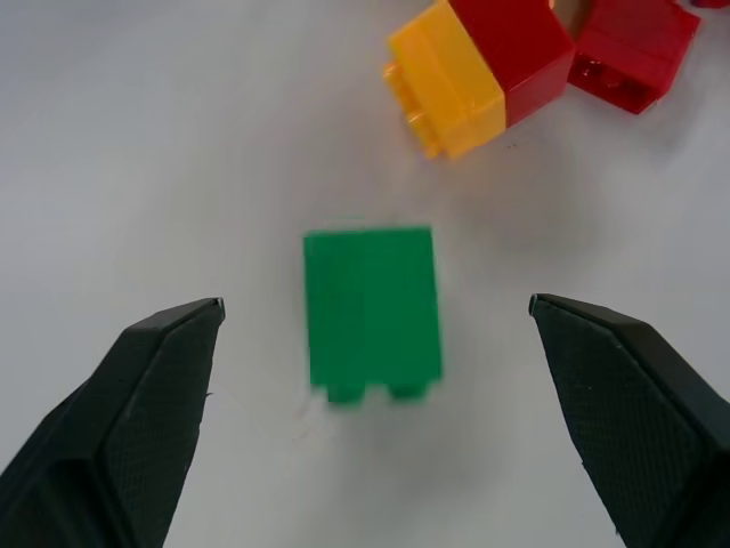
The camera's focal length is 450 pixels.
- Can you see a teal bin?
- Nope
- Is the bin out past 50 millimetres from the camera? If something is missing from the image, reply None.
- None
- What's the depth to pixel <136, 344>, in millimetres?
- Roughly 72 millimetres
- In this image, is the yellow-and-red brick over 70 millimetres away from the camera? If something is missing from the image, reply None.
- Yep
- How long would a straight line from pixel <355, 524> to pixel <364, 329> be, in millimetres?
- Roughly 66 millimetres
